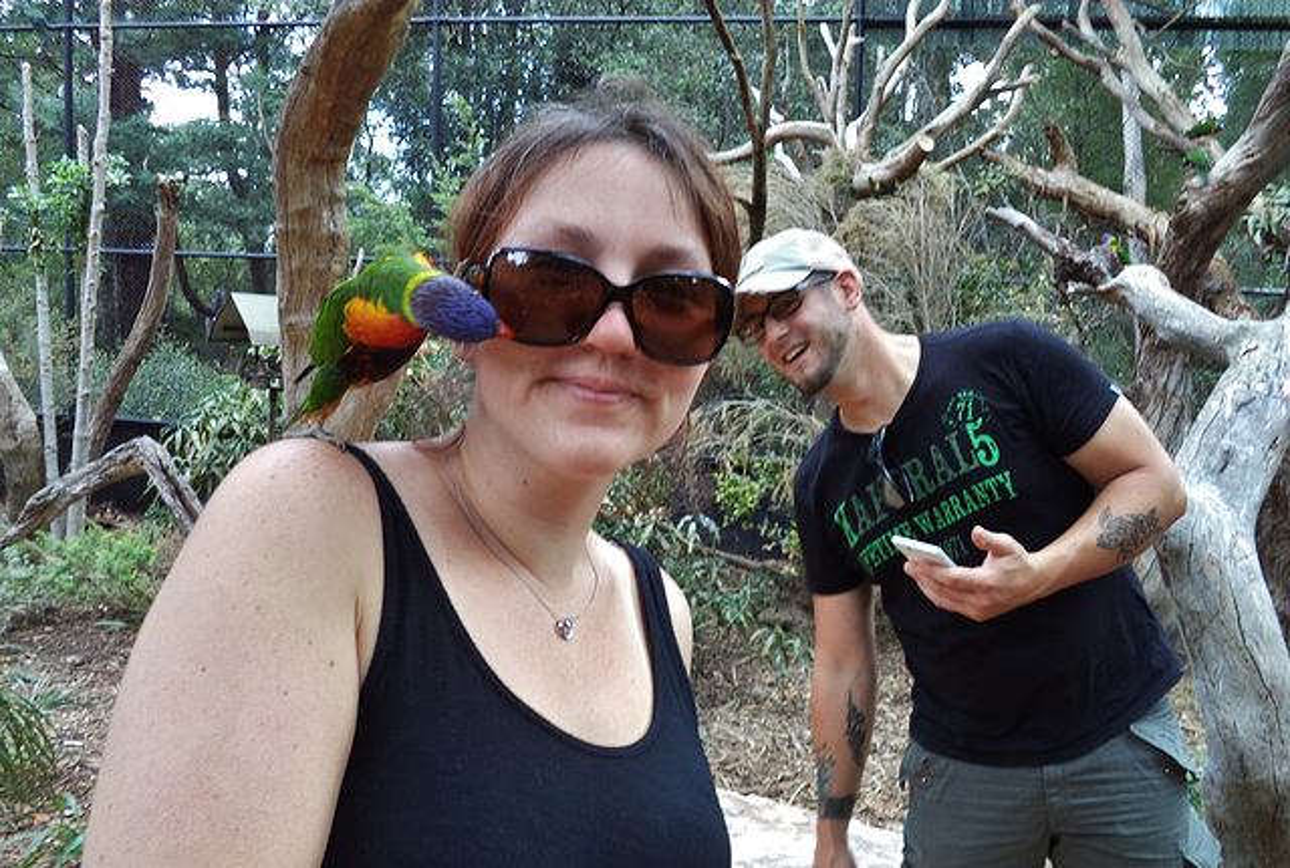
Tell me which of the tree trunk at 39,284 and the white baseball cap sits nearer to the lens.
Checking the tree trunk at 39,284 against the white baseball cap, the one with less depth is the white baseball cap.

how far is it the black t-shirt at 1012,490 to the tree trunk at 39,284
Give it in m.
The actual distance between the black t-shirt at 1012,490 and the tree trunk at 39,284 is close to 3.76 meters.

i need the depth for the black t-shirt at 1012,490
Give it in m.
The black t-shirt at 1012,490 has a depth from the camera of 1.90 meters.

